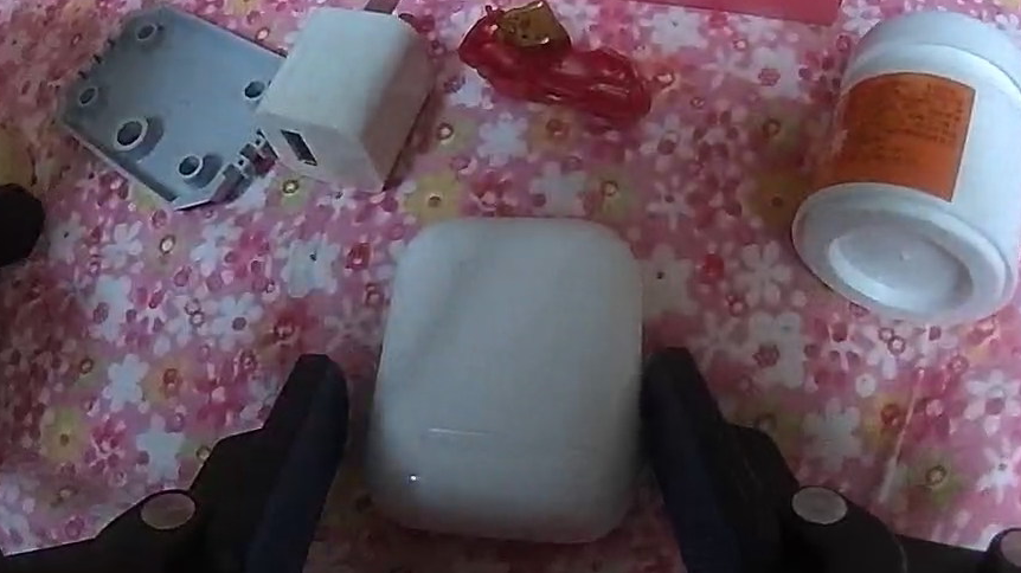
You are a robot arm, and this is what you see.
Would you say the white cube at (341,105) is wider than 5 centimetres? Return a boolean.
false
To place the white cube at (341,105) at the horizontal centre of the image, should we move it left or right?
right
